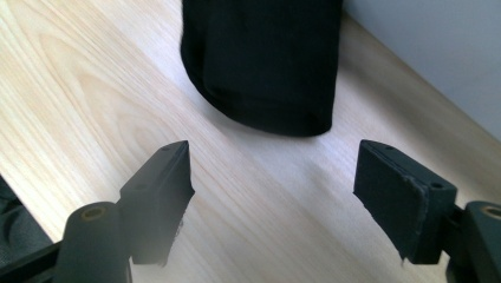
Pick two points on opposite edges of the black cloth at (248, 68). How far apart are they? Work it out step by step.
True span ≈ 7.0 cm
Endpoints: (186, 68), (336, 68)
Span in the image = 336 - 186 = 150 px
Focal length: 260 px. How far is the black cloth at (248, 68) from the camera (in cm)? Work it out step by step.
Distance from the camera = focal length × true span / span in the image = 260 × 7.0 / 150 = 12.1 cm
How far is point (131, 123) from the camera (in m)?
0.149
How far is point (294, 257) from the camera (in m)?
0.131
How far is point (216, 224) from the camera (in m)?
0.136
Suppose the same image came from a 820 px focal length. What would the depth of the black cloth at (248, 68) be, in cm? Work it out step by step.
Distance from the camera = focal length × true span / span in the image = 820 × 7.0 / 150 = 38.3 cm
